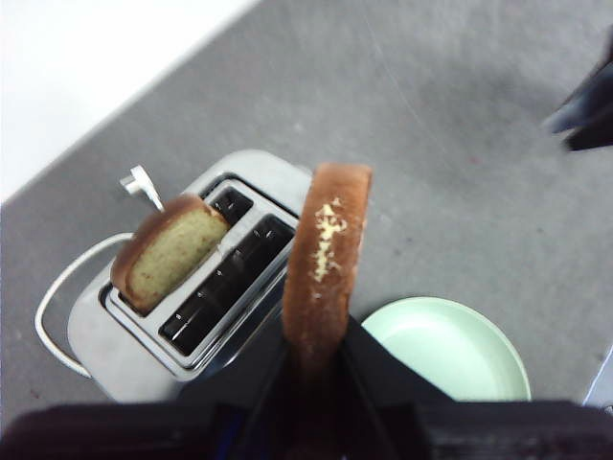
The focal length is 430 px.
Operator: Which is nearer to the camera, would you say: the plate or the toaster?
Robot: the toaster
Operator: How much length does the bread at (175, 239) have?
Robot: roughly 4.0 inches
